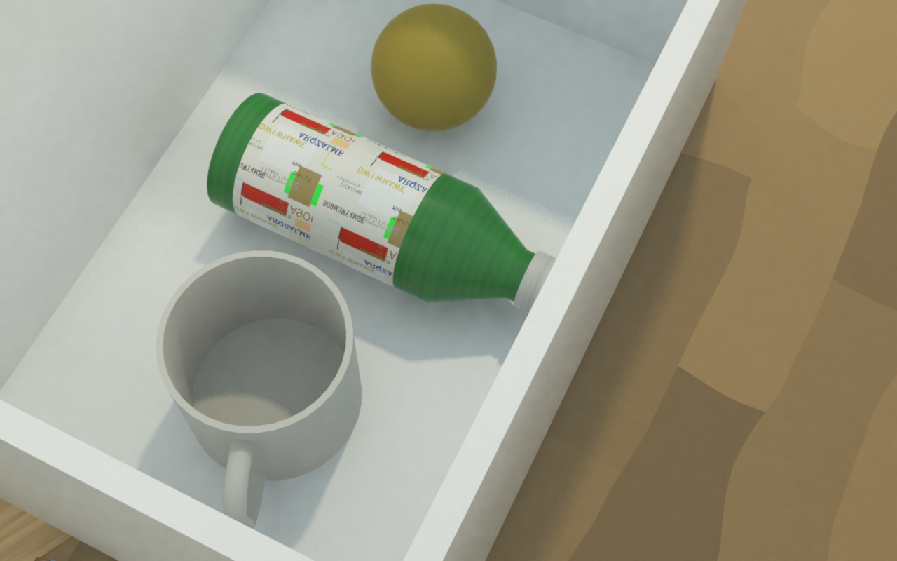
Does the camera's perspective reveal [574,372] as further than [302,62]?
No

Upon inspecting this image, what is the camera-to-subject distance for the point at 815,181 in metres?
0.651

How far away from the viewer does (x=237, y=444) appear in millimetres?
511

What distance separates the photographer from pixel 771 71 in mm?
681

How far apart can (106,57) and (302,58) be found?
14.7 centimetres

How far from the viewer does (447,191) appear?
572 millimetres

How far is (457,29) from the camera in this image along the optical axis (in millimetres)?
606

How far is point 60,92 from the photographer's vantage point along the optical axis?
0.527 m

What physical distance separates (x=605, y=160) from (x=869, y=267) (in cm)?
15.0

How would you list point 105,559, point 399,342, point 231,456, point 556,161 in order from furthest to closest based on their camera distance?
point 556,161, point 399,342, point 105,559, point 231,456

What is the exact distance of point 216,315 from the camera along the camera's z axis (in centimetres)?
57.5

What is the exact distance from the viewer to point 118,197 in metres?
0.620

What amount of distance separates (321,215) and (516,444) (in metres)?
0.194

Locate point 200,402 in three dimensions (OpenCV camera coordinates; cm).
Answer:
(-12.1, 5.9, 58.5)

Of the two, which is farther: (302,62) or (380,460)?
(302,62)

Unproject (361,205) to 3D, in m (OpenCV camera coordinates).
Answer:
(-0.041, -0.036, 0.569)

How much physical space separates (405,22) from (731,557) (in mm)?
308
